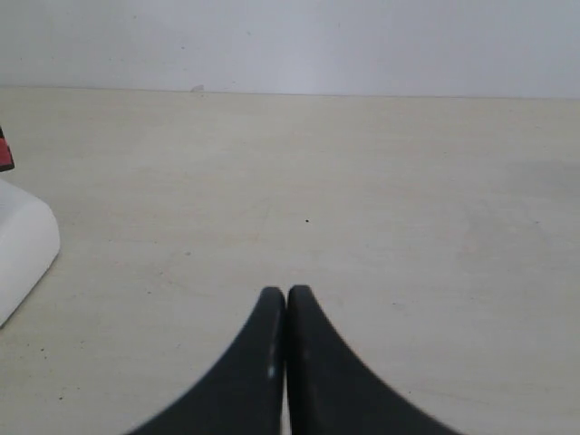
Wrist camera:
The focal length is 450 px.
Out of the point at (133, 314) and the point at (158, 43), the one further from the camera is the point at (158, 43).
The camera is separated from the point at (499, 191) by 47.8 cm.
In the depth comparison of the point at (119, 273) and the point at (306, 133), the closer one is the point at (119, 273).
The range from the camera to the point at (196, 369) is 30.9 cm.
